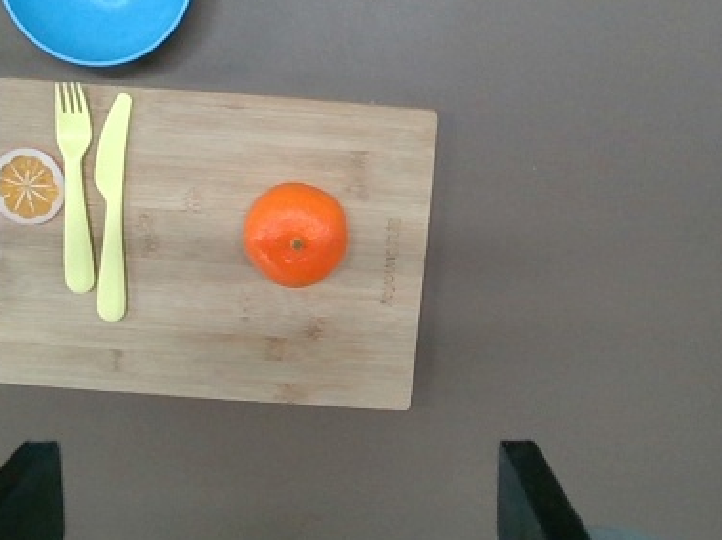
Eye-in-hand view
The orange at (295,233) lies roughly 34.3 centimeters from the fingertips.
